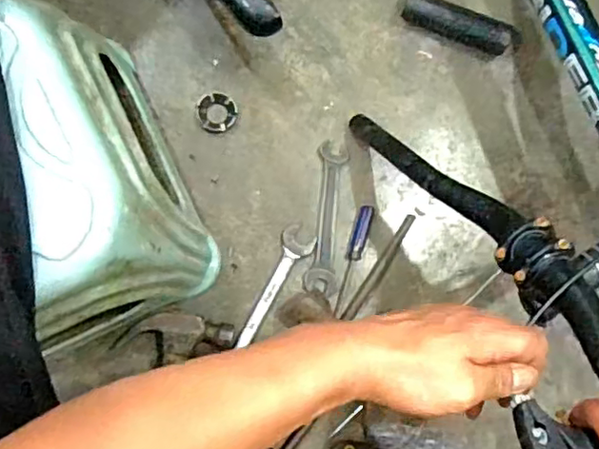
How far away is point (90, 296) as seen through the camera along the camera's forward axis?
0.430m

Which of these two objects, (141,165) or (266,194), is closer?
(141,165)

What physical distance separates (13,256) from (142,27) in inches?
13.77

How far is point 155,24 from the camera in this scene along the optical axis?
650mm

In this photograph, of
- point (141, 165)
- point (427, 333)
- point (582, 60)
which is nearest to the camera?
point (427, 333)

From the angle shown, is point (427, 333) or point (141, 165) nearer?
point (427, 333)

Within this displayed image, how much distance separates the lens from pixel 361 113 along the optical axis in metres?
0.648

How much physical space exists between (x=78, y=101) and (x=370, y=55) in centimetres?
34.6

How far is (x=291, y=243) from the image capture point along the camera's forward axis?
0.626 m

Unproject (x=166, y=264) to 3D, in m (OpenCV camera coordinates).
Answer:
(-0.104, 0.032, 0.481)

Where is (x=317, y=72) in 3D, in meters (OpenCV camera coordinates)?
(0.020, -0.163, 0.653)

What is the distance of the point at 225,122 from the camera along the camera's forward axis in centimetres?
63.8

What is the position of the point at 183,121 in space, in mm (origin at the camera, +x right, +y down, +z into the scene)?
(-120, -107, 640)

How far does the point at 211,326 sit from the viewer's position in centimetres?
60.2

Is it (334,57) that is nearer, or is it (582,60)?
(582,60)

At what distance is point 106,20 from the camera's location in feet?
2.112

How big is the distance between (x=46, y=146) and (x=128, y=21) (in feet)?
0.954

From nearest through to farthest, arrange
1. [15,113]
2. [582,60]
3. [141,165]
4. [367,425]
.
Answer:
[15,113] → [141,165] → [582,60] → [367,425]

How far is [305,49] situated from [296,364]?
1.358ft

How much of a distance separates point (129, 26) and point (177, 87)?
81 mm

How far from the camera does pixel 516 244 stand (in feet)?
1.477

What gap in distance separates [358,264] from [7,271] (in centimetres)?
34.7

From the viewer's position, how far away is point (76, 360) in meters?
0.600
